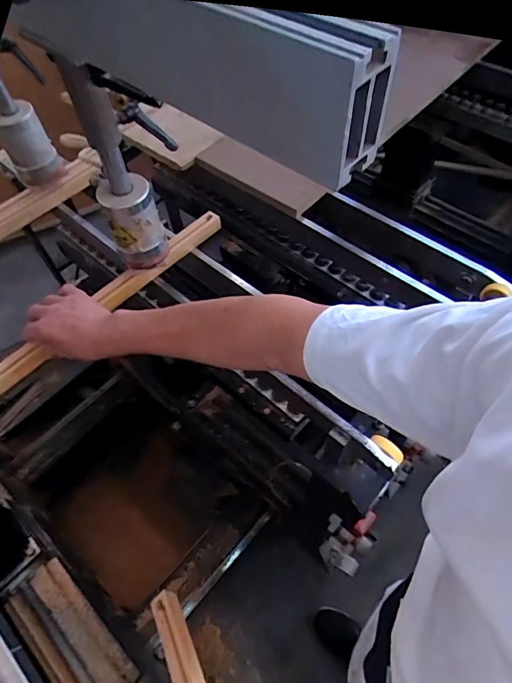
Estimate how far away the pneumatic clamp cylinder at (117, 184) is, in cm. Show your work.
Edges: (57, 55), (150, 268)
Real size ≈ 28.3 cm
Size in the image = √((150 - 57)² + (268 - 55)²) = 232 px
Focal length ≈ 430 px
Depth = focal length · real size / size in the image = 430 · 28.3 / 232 = 52.5 cm
